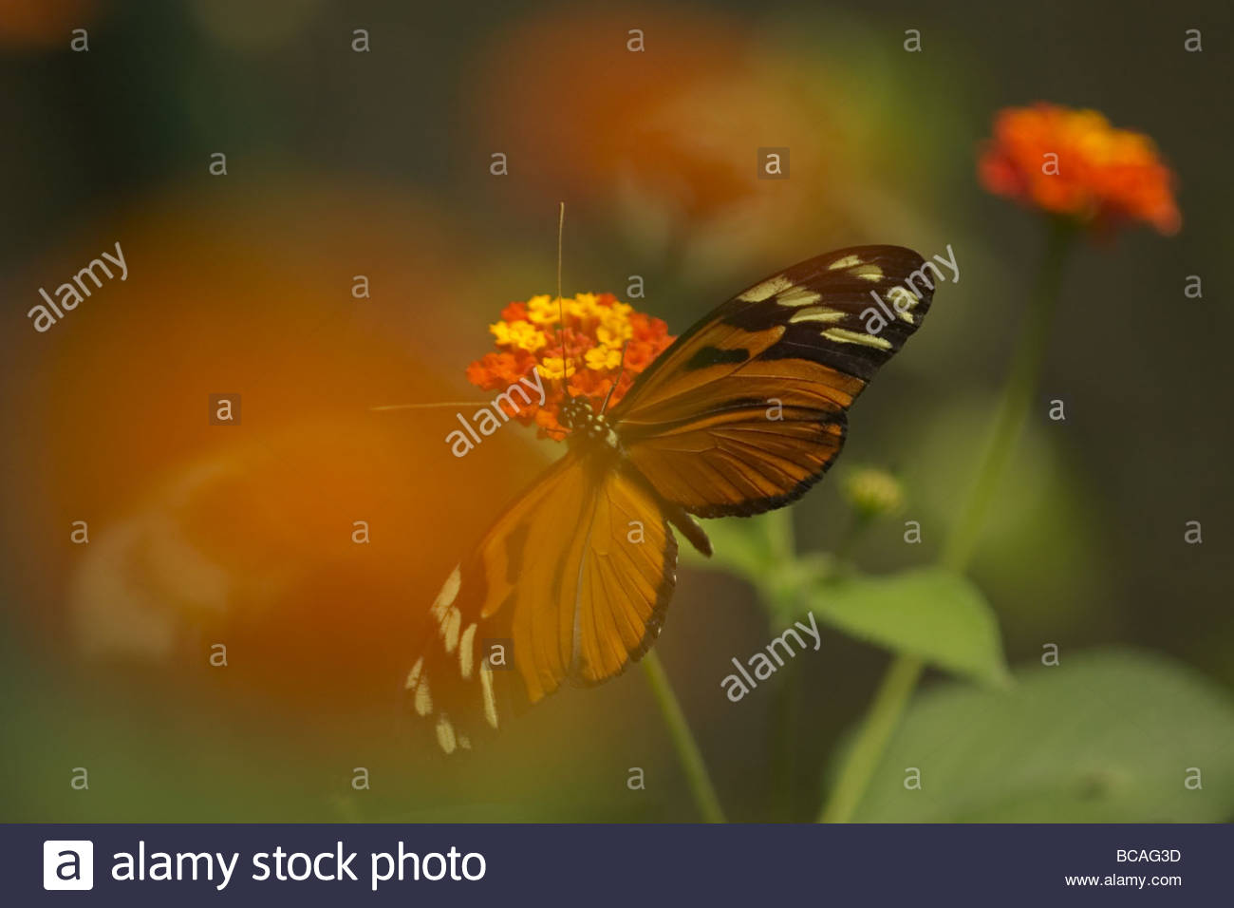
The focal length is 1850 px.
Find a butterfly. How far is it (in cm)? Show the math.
Location: (658, 483)
Edges: (420, 717), (909, 250)
Span in pixels = sqrt((909 - 420)^2 + (717 - 250)^2) = 676 px
Real span: about 7.4 cm
Depth = focal length * real span / span in pixels = 1850 * 7.4 / 676 = 20.3 cm
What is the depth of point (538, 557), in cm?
20.3
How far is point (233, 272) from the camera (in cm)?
28.5
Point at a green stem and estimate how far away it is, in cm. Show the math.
Location: (962, 526)
Edges: (844, 818), (1072, 225)
Span in pixels = sqrt((1072 - 844)^2 + (818 - 225)^2) = 635 px
Real span: about 8.1 cm
Depth = focal length * real span / span in pixels = 1850 * 8.1 / 635 = 23.6 cm
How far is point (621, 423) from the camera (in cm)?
20.8
